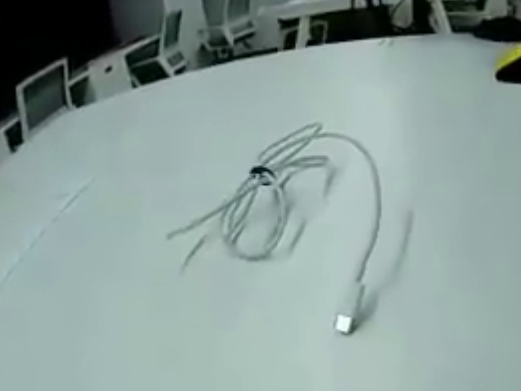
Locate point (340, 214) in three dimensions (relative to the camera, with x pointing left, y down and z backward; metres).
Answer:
(-0.050, 0.012, -0.258)

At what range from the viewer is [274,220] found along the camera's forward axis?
0.277 m

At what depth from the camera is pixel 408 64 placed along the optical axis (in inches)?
19.88

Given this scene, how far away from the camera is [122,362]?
0.702 feet

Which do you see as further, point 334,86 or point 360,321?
point 334,86

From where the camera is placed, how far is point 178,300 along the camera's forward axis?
24.1 centimetres

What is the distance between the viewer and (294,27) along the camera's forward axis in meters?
2.301

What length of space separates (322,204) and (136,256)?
5.54 inches

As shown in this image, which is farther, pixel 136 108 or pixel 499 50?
pixel 136 108

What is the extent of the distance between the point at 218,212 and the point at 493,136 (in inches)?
8.41

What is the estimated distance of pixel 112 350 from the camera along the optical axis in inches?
8.86

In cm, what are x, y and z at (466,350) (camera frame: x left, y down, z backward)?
(-8.0, 6.3, -14.6)

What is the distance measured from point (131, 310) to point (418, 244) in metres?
0.177

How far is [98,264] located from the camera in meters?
0.312

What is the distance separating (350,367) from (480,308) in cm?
6.4

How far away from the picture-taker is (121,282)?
0.280 m

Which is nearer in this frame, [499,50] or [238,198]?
[238,198]
